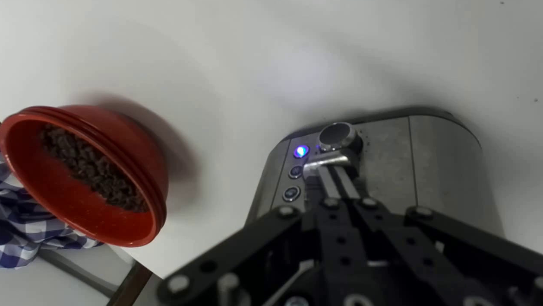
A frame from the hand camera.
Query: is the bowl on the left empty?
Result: no, it has brown bits in it
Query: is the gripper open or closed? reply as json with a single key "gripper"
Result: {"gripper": "closed"}
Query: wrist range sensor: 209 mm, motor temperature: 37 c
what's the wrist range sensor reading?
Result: 209 mm
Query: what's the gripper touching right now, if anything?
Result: the lever on the silver toaster
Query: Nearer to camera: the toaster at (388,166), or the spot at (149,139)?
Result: The toaster at (388,166).
